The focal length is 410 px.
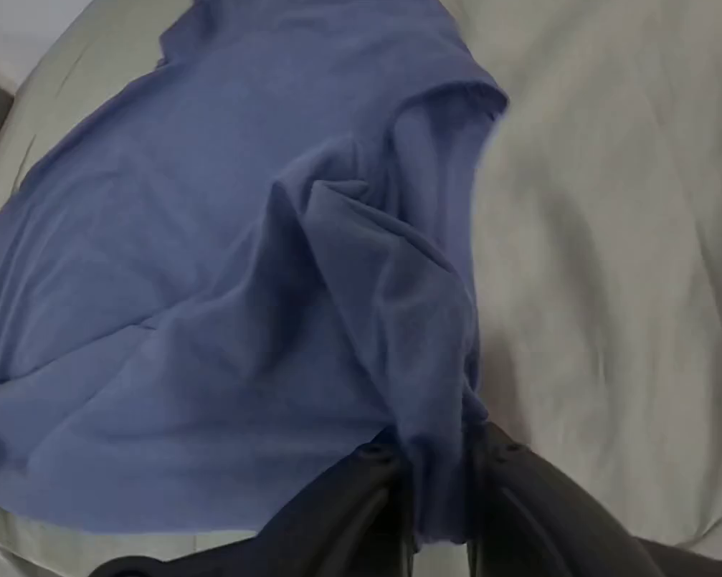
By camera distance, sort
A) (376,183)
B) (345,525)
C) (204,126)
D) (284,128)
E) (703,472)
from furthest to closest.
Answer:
(204,126) > (284,128) > (376,183) > (703,472) > (345,525)

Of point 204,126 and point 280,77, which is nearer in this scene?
point 280,77

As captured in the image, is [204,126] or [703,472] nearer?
[703,472]

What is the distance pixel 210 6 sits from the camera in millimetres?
328

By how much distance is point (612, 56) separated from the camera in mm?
145

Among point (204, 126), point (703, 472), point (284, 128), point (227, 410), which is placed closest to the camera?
point (703, 472)

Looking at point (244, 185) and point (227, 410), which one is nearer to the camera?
point (227, 410)

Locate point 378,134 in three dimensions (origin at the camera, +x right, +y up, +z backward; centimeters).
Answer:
(0.7, 7.2, -18.2)

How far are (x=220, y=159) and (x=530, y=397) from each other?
0.23m

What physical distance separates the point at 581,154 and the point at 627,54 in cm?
6.8

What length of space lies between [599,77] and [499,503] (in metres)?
0.18

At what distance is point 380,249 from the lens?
149 mm

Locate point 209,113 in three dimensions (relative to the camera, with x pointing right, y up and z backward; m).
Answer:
(-0.115, 0.123, -0.270)

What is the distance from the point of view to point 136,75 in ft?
1.13

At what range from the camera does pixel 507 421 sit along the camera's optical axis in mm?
126

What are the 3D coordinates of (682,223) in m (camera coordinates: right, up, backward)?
(0.117, 0.023, -0.115)

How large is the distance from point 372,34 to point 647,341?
8.64 inches

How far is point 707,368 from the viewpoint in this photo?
3.94 inches

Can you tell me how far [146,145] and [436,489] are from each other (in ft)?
1.07

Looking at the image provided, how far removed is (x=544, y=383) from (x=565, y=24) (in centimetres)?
17.9

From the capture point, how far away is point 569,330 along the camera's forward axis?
125 millimetres

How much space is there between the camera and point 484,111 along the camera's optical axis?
16.6 cm

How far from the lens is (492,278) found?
0.14 m
